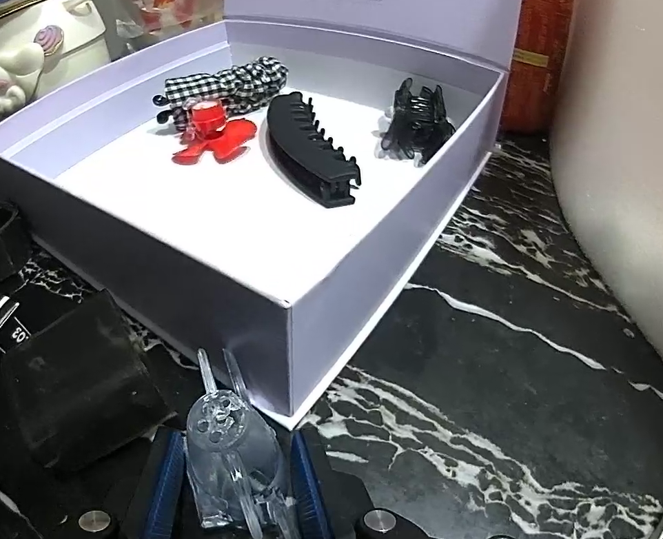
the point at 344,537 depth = 0.068 m.
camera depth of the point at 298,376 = 0.116 m.
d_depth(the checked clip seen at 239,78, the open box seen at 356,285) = 0.135 m.
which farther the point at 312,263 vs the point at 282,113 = The point at 282,113.
